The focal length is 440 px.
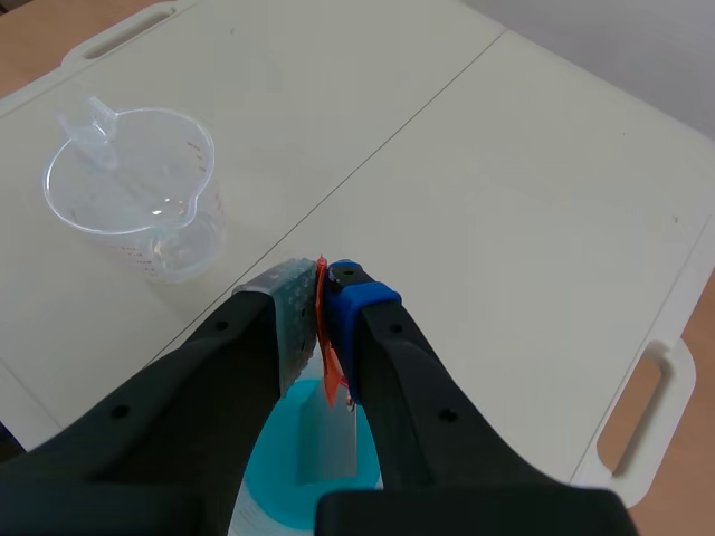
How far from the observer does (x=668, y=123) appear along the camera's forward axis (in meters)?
0.41

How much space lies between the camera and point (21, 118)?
358mm

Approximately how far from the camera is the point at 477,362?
30.2 cm

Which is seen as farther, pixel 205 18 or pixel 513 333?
pixel 205 18

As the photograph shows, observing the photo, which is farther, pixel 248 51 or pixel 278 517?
pixel 248 51

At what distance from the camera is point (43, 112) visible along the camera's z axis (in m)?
0.36

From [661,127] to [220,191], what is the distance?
0.41 meters

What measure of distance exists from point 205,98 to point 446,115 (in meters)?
0.22

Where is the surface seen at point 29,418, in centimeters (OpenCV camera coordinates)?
(-20.6, 9.4, 26.5)

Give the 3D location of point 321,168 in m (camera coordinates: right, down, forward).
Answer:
(-0.035, -0.081, 0.362)

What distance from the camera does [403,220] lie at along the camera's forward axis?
346mm

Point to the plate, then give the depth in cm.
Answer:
(270,474), 25.0 cm

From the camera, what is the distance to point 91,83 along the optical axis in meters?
0.38

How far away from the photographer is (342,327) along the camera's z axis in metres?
0.11

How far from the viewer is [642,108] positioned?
0.42 metres

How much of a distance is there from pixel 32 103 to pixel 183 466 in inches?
16.71

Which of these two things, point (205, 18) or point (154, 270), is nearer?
point (154, 270)

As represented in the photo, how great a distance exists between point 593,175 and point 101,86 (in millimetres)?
440
